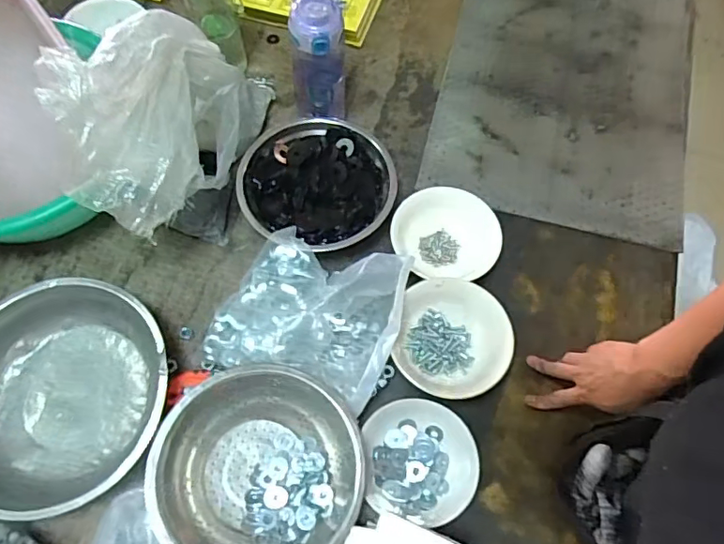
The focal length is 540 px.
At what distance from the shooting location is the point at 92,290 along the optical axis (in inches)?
26.40

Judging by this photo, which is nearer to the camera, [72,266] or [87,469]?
[87,469]

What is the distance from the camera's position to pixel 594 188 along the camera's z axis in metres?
0.815

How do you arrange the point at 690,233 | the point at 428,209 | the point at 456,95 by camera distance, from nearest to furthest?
1. the point at 428,209
2. the point at 456,95
3. the point at 690,233

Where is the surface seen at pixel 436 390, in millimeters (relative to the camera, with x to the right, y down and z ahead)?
(85, 136, 618)

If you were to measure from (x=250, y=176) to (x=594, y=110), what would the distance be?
56.3 cm

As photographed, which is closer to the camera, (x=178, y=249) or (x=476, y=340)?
(x=476, y=340)

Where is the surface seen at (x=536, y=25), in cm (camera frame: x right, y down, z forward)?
(30.9, -43.5, 95.8)

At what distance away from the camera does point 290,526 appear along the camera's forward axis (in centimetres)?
56.9

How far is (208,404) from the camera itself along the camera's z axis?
0.564 metres

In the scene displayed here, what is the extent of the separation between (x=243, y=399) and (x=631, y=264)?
0.561 meters

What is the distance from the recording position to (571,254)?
30.61 inches

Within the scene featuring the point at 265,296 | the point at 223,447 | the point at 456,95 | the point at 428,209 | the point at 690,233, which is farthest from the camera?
the point at 690,233

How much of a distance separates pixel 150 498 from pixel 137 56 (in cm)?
48.3

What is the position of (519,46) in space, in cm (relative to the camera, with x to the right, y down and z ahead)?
(27.2, -39.0, 93.6)

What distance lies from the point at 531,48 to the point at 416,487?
0.743 metres

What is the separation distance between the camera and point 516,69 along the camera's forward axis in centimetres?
90.9

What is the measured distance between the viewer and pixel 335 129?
2.540ft

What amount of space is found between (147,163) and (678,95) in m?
0.844

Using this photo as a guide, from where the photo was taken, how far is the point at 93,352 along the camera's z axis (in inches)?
27.10

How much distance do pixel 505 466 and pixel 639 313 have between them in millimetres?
280

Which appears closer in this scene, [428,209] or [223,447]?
[223,447]

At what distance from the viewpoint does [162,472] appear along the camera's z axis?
1.728 ft
